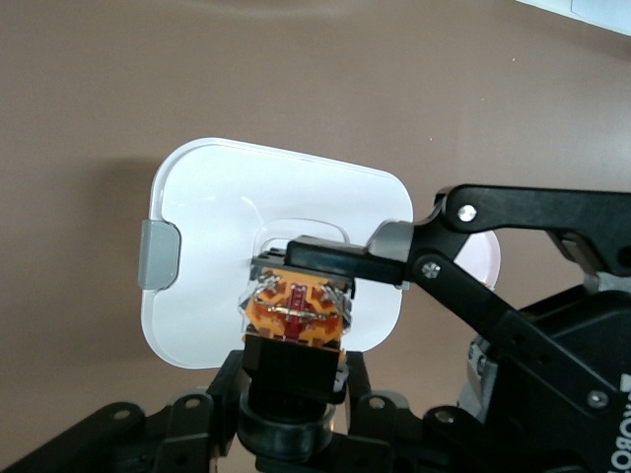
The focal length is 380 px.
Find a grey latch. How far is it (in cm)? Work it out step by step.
Position in the image: (161, 238)
Edges: (157, 289), (162, 222)
Span in pixels = sqrt((162 - 157)**2 + (289 - 222)**2) = 67 px
Actual span ~ 6.3 cm
Distance from the camera = focal length * actual span / span in pixels = 380 * 6.3 / 67 = 35.7 cm
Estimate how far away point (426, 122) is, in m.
0.71
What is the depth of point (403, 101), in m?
0.67
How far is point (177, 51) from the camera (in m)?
0.48
